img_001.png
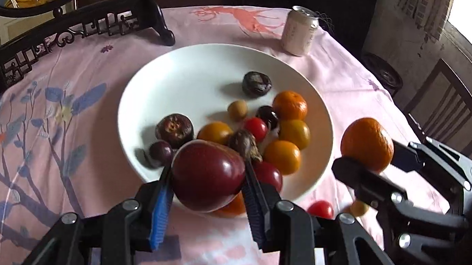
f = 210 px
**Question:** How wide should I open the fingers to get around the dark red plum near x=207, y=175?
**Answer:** Around 4 cm

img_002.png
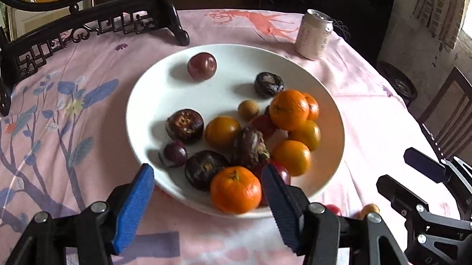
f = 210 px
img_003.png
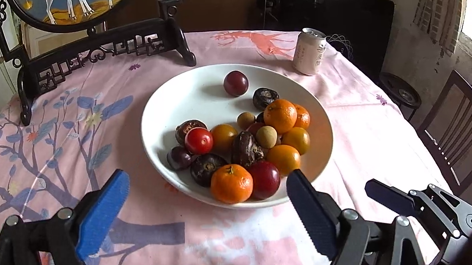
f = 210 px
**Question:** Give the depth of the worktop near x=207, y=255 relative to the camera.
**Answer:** Around 17 cm

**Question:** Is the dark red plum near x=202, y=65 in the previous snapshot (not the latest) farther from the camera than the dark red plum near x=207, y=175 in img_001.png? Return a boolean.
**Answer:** True

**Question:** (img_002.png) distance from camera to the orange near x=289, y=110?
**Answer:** Around 19 cm

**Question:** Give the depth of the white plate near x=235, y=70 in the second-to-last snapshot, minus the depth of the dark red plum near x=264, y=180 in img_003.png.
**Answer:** 12 cm

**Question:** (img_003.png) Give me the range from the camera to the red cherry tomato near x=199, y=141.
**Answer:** Around 22 cm

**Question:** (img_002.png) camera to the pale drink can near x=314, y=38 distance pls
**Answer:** Around 34 cm

